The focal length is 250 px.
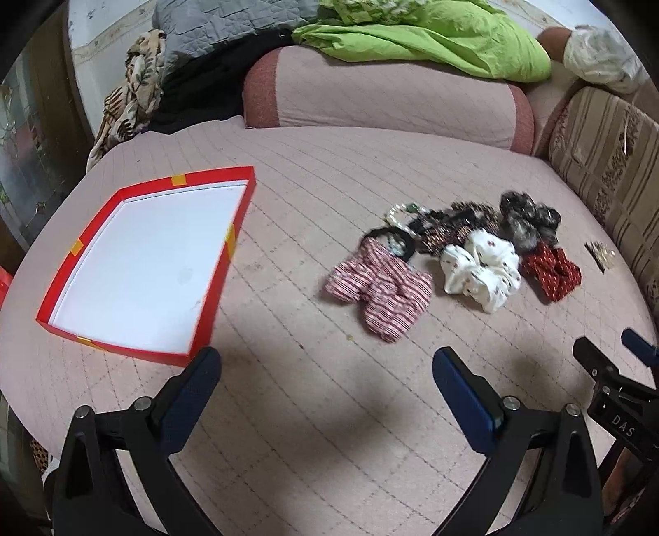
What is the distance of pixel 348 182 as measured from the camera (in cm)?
33.4

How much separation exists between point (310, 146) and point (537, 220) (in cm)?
37.9

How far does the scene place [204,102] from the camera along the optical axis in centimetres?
50.9

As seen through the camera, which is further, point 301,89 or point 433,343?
point 301,89

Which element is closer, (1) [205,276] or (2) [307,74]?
(1) [205,276]

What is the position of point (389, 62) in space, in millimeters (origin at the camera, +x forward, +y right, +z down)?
(421, 146, -499)

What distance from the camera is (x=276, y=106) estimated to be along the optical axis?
1.622 feet

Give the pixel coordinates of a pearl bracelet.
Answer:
[398, 212]

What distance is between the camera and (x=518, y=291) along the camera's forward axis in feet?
0.719

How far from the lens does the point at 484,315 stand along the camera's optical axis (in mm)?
204

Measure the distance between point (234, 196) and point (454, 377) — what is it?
1.044ft

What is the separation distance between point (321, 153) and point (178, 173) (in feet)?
0.859

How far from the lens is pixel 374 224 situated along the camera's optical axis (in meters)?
0.280

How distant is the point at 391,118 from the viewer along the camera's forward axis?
50.0 cm

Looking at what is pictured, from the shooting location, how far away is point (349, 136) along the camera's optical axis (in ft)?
1.458

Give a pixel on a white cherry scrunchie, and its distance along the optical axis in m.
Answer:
(480, 270), 0.184 m

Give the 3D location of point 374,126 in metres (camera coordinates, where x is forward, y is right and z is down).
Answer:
(0.519, 0.111, -0.355)

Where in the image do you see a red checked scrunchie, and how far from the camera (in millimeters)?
(381, 291), 186 millimeters

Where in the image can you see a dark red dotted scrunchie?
[552,270]

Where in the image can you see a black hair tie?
(391, 241)

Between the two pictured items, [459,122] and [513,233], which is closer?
[513,233]

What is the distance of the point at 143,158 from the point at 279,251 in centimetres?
49.8
